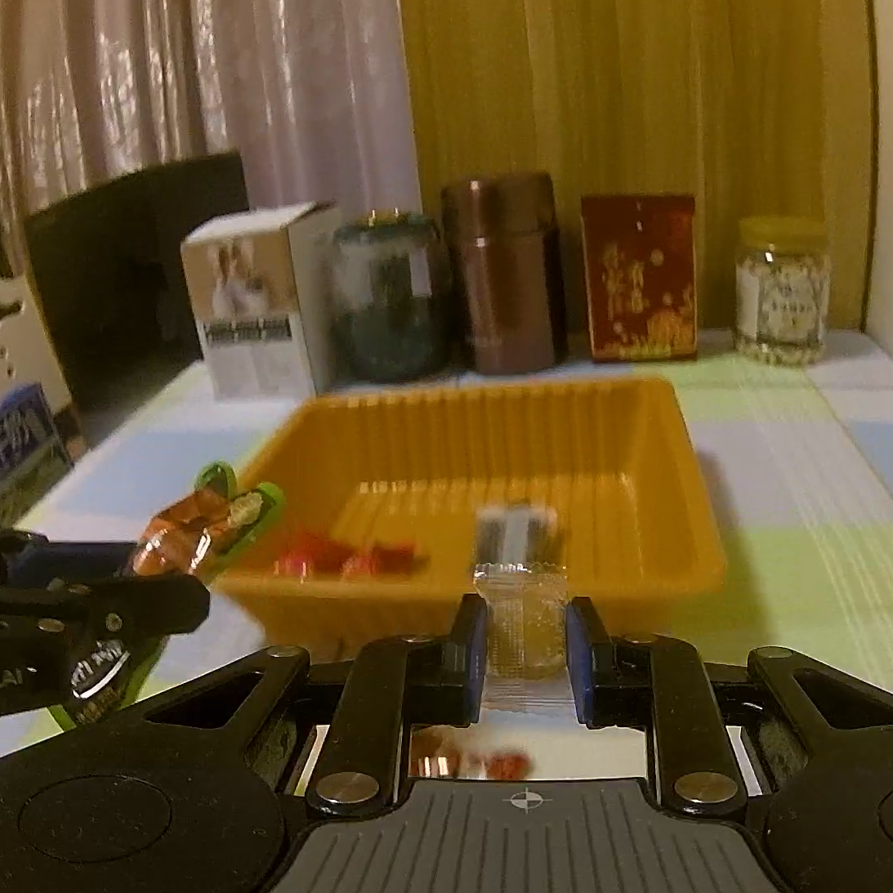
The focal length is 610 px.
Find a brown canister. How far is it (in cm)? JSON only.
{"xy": [502, 229], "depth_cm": 53.0}
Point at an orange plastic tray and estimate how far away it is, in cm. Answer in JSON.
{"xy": [406, 465], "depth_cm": 44.0}
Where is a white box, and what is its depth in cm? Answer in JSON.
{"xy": [256, 270], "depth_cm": 52.9}
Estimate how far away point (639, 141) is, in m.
0.560
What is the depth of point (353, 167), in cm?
137.2
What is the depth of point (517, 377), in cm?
59.5
